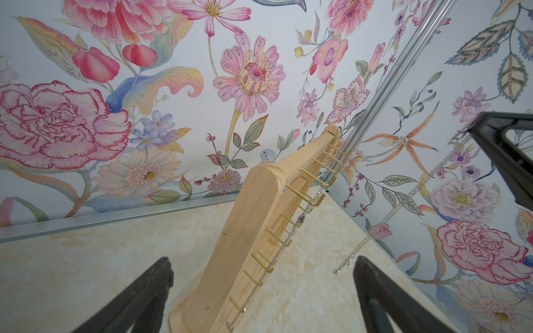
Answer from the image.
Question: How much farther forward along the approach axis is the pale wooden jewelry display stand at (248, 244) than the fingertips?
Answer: Approximately 4.2 cm.

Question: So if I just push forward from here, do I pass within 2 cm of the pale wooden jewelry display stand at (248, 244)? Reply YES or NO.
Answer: NO.

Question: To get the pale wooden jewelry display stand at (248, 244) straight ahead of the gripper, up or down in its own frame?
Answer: Down.

